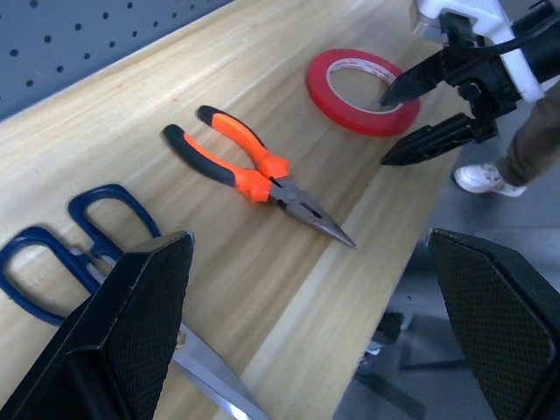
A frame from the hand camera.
How much distance separates the camera from the spot at pixel x=307, y=329?
Answer:
0.215 meters
Depth of the spot at pixel x=310, y=378 from the viewer?
Answer:
0.201 meters
How far is the spot at pixel x=218, y=274 from me, looking through this camera?
Answer:
0.221 meters
Please report the distance between the lens and the spot at pixel x=526, y=318.
Answer:
0.062 meters
How far does the camera sit from the spot at pixel x=203, y=320?
Answer:
0.205 meters
what is distance between the spot at pixel x=307, y=329 and the spot at pixel x=166, y=320
Answer:
0.150 meters
Check whether the distance from the camera to the spot at pixel x=166, y=320 exceeds 0.04 meters. (Y/N)
Answer:
Y
Checking: how far is the spot at pixel x=234, y=407 from my camera right now?
Answer:
0.179 meters
